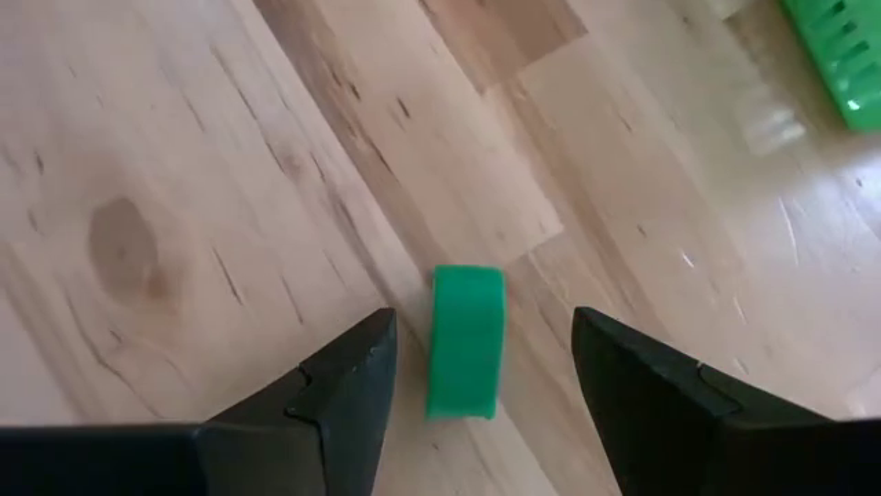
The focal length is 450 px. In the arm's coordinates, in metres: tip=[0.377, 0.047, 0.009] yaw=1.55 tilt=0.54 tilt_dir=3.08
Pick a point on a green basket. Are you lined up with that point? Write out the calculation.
Green basket: pixel (836, 22)
Going straight down, the gripper lands at: (486, 325)
Offset right in the image ≈ 0.115 m
Offset up in the image ≈ 0.096 m
Image right, in the arm's axes = (cos(yaw), sin(yaw)) = (cos(1.55), sin(1.55)) = (0.021, 1.000)
Image up, in the arm's axes = (-sin(yaw), cos(yaw)) = (-1.000, 0.021)
Move = offset right × image right + offset up × image up = 0.115 × (0.021, 1.000) + 0.096 × (-1.000, 0.021) = (-0.094, 0.117) m
New position = tip + move = (0.377, 0.047) + (-0.094, 0.117) = (0.283, 0.164) m
Distance to move = √((-0.094)² + 0.117²) = 0.150 m
Lined up (within 0.02 m)? 0.150 ≥ 0.02, so no
